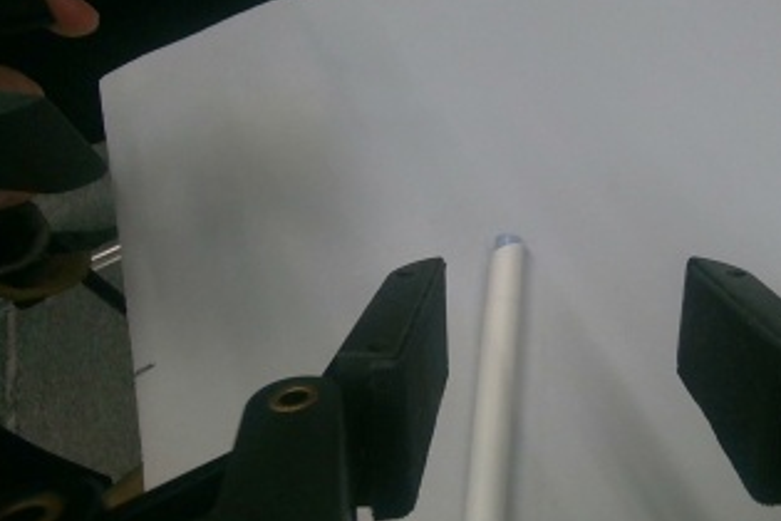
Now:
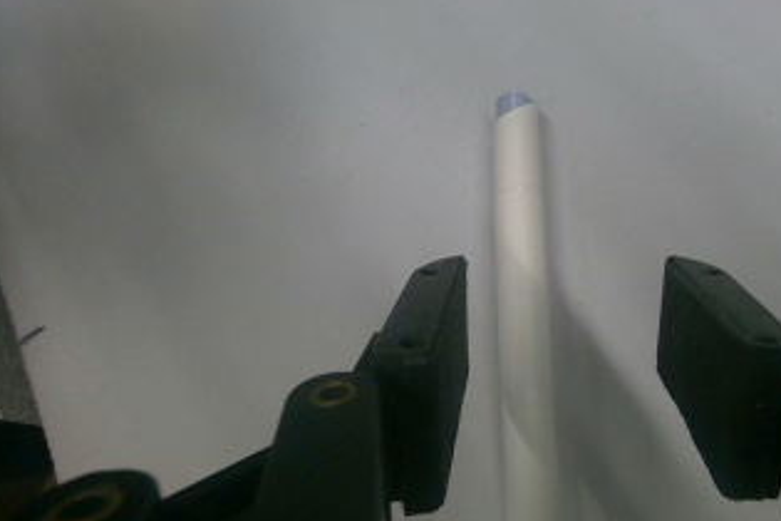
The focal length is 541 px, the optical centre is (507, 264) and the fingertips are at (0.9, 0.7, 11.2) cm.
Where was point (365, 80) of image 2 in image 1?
[407, 214]
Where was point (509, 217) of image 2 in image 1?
[494, 318]
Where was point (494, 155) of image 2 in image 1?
[489, 275]
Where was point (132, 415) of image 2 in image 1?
[206, 439]
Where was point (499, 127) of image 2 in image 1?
[495, 256]
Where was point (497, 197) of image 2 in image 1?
[487, 304]
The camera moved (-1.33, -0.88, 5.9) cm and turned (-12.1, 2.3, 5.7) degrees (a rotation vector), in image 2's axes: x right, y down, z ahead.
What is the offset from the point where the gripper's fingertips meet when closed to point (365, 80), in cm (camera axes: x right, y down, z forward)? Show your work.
Same point in image 1: (407, 214)
Lens distortion: small
Corrected for the turn = (407, 214) rotated by (12.1, -2.3, -5.7) degrees = (369, 106)
Parallax in y = 106 − 80 = 26 px
Pixels from centre = 106 − 264 = -158 px
Depth = (focal length × move down − pixels from centre × move ahead) ÷ parallax = (541 × (-0.88) − (-158) × 5.9) ÷ 26 = (-476.08 − (-932.2)) ÷ 26 = 456.12 ÷ 26 = 17.5 cm
Right of the camera = (x − centre x) × depth ÷ focal length = (365 − 507) × 17.5 ÷ 541 = -4.6 cm
Down from the camera = (y − centre y) × depth ÷ focal length = (80 − 264) × 17.5 ÷ 541 = -6.0 cm
Offset = (right, down, depth) − fingertips = (-4.6, -6.0, 17.5) − (0.9, 0.7, 11.2) = (-5.5, -6.7, 6.3) cm
Between the fingers? no
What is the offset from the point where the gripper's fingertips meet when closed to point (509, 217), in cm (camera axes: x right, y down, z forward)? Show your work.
Same point in image 1: (494, 318)
Lens distortion: small
Corrected for the turn = (494, 318) rotated by (12.1, -2.3, -5.7) degrees = (472, 206)
Parallax in x = 472 − 509 = -37 px
Pixels from centre = 472 − 507 = -35 px
Depth = (focal length × move right − pixels from centre × move ahead) ÷ parallax = (541 × (-1.33) − (-35) × 5.9) ÷ (-37) = (-719.53 − (-206.5)) ÷ (-37) = -513.03 ÷ (-37) = 13.9 cm
Right of the camera = (x − centre x) × depth ÷ focal length = (509 − 507) × 13.9 ÷ 541 = 0.1 cm
Down from the camera = (y − centre y) × depth ÷ focal length = (217 − 264) × 13.9 ÷ 541 = -1.2 cm
Offset = (right, down, depth) − fingertips = (0.1, -1.2, 13.9) − (0.9, 0.7, 11.2) = (-0.8, -1.9, 2.7) cm
Between the fingers? no
